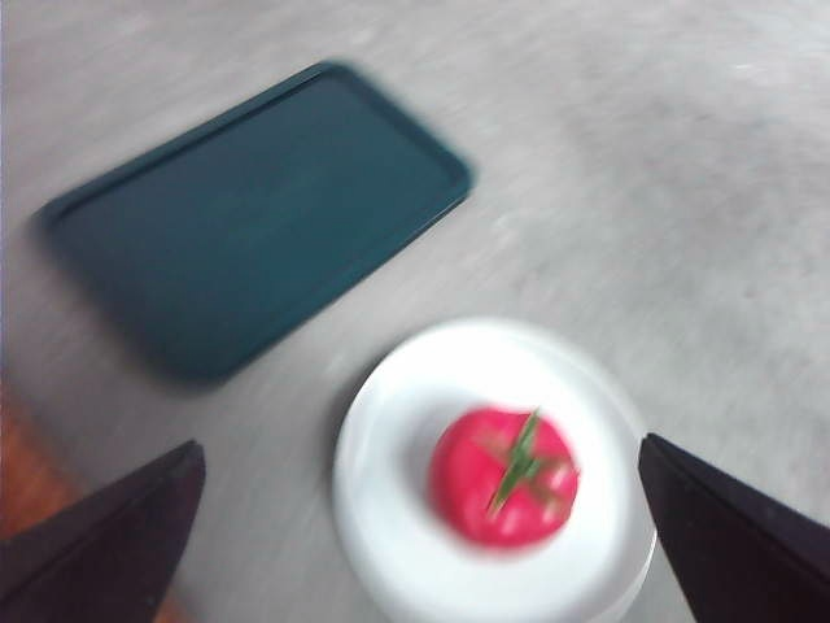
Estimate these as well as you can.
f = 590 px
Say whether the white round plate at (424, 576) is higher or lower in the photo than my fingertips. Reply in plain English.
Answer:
The white round plate at (424, 576) is lower in the photo.
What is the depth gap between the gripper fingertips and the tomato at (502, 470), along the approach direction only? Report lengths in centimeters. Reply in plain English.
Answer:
The forward offset of the tomato at (502, 470) from the gripper's fingertips along the gripper's axis is 13 cm.
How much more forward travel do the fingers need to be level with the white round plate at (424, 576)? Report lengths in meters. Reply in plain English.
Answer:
The approach depth from the fingertips to the white round plate at (424, 576) is about 0.14 m.
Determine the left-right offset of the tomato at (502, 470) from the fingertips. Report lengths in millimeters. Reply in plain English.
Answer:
The sideways correction needed to align the end effector with the tomato at (502, 470) is 36 mm to the right.
